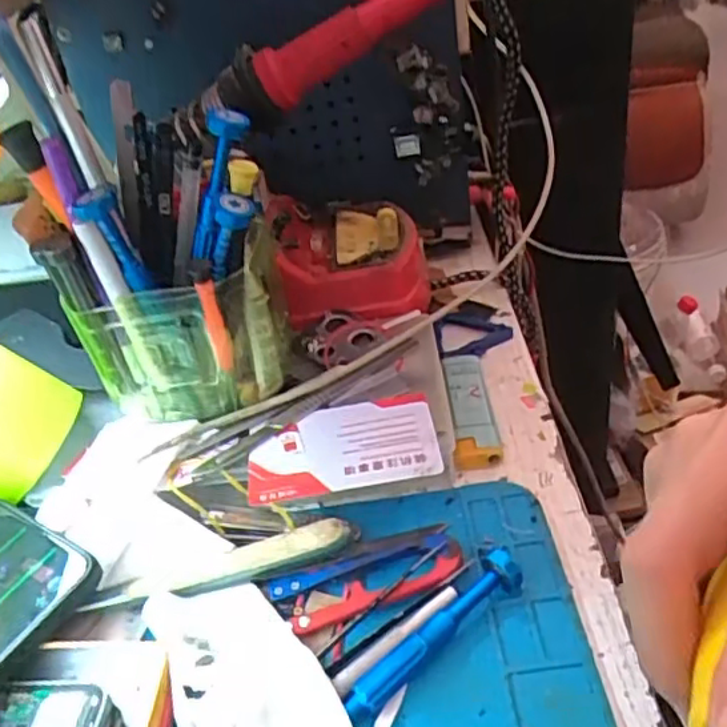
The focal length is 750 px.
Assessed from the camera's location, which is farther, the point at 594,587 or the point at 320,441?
the point at 320,441

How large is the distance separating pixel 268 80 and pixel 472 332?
180 millimetres

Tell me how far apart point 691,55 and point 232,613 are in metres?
2.08

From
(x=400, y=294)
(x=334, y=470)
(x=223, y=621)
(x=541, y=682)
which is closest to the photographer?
(x=541, y=682)

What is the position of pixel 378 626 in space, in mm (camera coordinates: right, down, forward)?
(6, 100, 283)

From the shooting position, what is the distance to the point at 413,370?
378 mm

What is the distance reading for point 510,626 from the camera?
11.17 inches

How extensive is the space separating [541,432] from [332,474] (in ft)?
0.37

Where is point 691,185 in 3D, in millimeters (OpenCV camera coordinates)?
(1007, -545, 2286)

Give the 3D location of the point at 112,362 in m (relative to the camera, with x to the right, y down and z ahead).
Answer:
(-0.112, 0.000, 0.334)

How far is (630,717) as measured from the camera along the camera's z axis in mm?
253

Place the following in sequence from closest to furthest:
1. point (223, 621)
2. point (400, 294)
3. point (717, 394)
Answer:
point (223, 621) < point (400, 294) < point (717, 394)

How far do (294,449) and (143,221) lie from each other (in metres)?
0.12

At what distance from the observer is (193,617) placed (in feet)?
0.96

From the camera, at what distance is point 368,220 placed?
453 millimetres

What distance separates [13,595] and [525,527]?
20.8 centimetres

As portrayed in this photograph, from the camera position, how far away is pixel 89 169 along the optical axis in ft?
0.97

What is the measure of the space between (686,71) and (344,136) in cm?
174.1

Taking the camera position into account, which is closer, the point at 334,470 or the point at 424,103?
the point at 334,470

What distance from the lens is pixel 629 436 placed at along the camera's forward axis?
1.37m

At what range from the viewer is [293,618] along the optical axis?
0.29m

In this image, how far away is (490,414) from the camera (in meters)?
0.37
